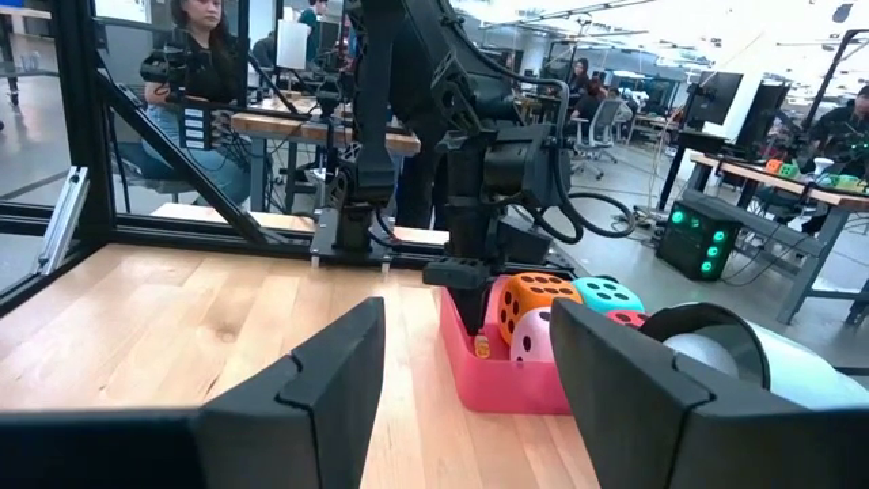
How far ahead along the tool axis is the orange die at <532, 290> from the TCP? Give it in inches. approx. 14.8 inches
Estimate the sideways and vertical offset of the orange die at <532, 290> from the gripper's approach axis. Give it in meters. right 0.108 meters, then down 0.184 meters
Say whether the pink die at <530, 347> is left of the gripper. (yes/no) no
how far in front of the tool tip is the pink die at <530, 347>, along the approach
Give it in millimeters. approx. 287 millimeters
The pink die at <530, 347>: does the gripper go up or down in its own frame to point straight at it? down
